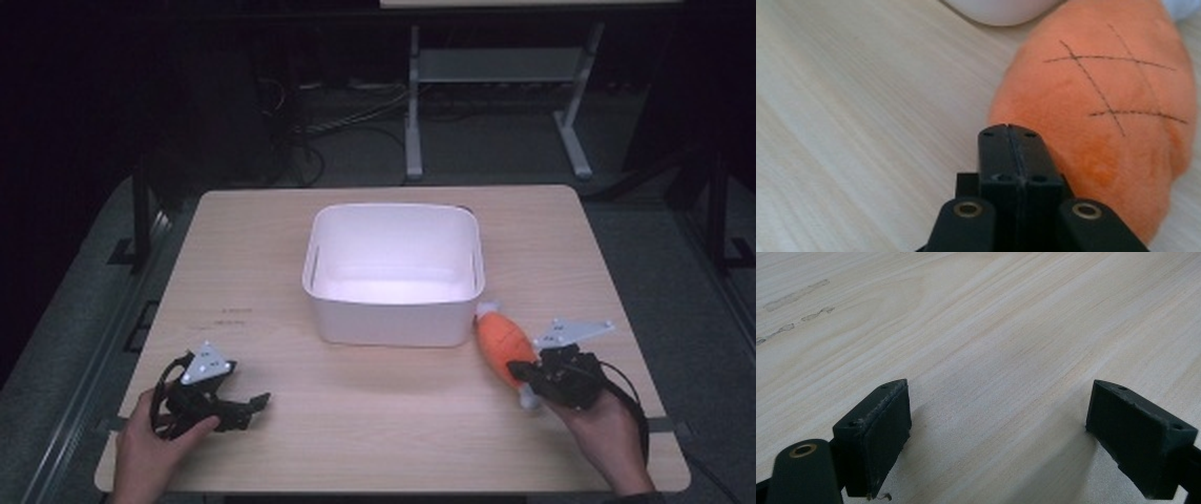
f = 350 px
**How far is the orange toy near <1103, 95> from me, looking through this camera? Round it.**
10 centimetres

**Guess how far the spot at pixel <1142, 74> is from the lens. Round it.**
10 centimetres

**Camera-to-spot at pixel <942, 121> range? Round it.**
17 centimetres

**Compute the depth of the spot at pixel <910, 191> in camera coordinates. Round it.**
15 centimetres

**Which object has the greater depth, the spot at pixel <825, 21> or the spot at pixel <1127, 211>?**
the spot at pixel <825, 21>

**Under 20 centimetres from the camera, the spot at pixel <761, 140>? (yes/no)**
yes

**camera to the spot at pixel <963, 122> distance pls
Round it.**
17 centimetres

